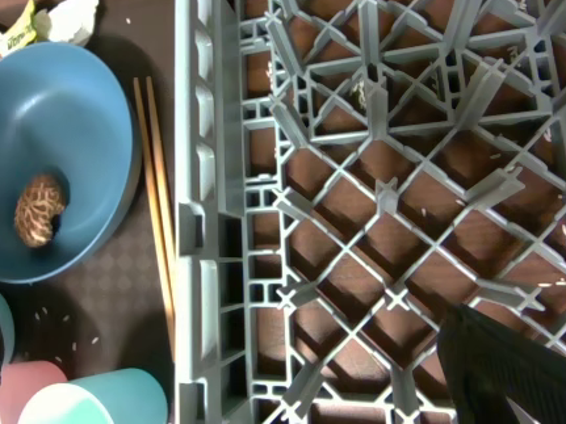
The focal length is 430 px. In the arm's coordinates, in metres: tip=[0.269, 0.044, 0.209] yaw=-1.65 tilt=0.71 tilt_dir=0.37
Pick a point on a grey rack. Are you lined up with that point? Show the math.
Grey rack: at (223, 193)
Where the gripper would land, going straight down: (331, 296)
Error right in the picture: about -0.060 m
Error up in the picture: about 0.066 m
Picture right, in the arm's axes = (cos(yaw), sin(yaw)) = (cos(-1.65), sin(-1.65)) = (-0.079, -0.997)
Picture up, in the arm's axes = (-sin(yaw), cos(yaw)) = (0.997, -0.079)
Move = error right * picture right + error up * picture up = -0.060 * (-0.079, -0.997) + 0.066 * (0.997, -0.079) = (0.071, 0.055) m
Goal = tip + move = (0.269, 0.044) + (0.071, 0.055) = (0.340, 0.099) m
Distance to move = sqrt(0.071^2 + 0.055^2) = 0.090 m
Lined up (within 0.02 m)? 0.090 >= 0.02, so no
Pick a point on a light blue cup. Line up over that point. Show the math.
Light blue cup: at (116, 397)
Where the gripper would land, going straight down: (331, 296)
Error right in the picture: about -0.127 m
Error up in the picture: about -0.062 m
Picture right, in the arm's axes = (cos(yaw), sin(yaw)) = (cos(-1.65), sin(-1.65)) = (-0.079, -0.997)
Picture up, in the arm's axes = (-sin(yaw), cos(yaw)) = (0.997, -0.079)
Move = error right * picture right + error up * picture up = -0.127 * (-0.079, -0.997) + (-0.062) * (0.997, -0.079) = (-0.052, 0.132) m
Goal = tip + move = (0.269, 0.044) + (-0.052, 0.132) = (0.217, 0.176) m
Distance to move = sqrt((-0.052)^2 + 0.132^2) = 0.142 m
Lined up before moving (within 0.02 m)? 0.142 >= 0.02, so no
